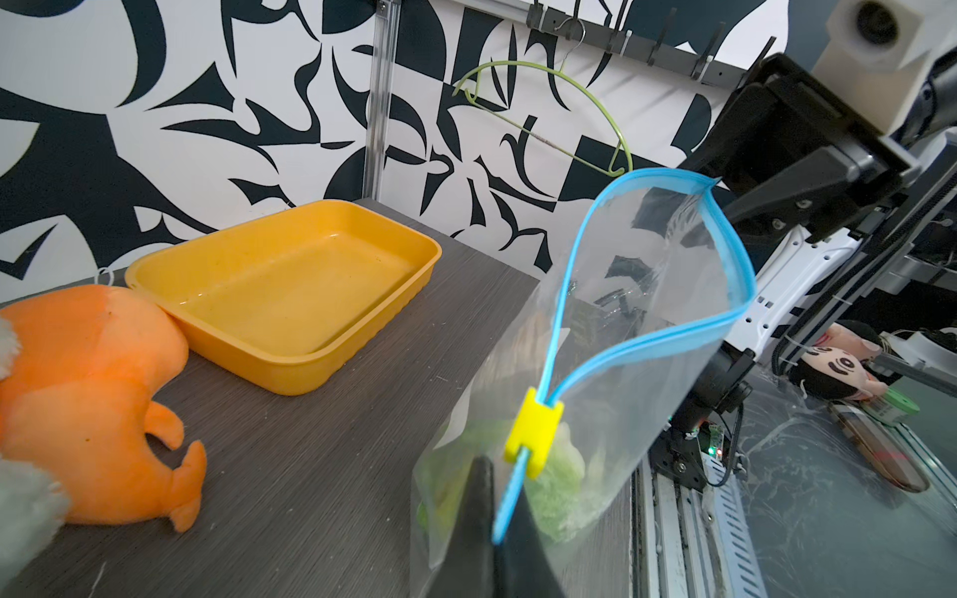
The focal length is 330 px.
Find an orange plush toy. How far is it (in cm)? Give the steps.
Pixel: (104, 350)
Opposite edges: (103, 286), (103, 523)
Size in the image = 523 - 286 = 237 px
Real size: about 17.5 cm
Distance from the camera = focal length * real size / size in the image = 330 * 17.5 / 237 = 24.4 cm
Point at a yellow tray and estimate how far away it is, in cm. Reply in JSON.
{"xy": [280, 291], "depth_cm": 48.4}
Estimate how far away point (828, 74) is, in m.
0.187
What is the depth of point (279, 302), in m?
0.467
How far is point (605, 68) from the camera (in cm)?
62.3
